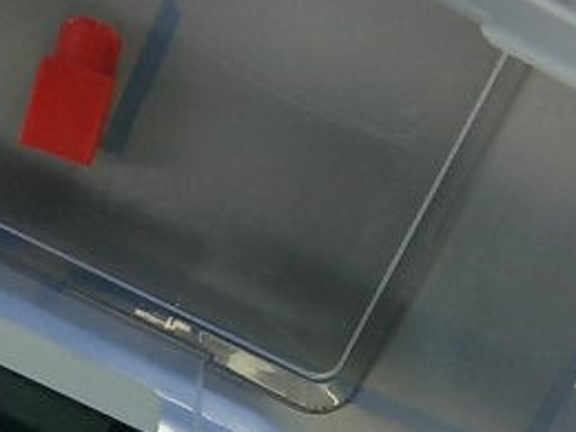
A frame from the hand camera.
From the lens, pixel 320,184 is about 46.3 centimeters away.
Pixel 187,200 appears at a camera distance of 45.6 centimeters.
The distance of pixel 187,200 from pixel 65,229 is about 5.6 centimeters.
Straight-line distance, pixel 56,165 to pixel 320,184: 11.8 centimeters.
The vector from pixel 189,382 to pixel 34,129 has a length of 12.4 centimeters.
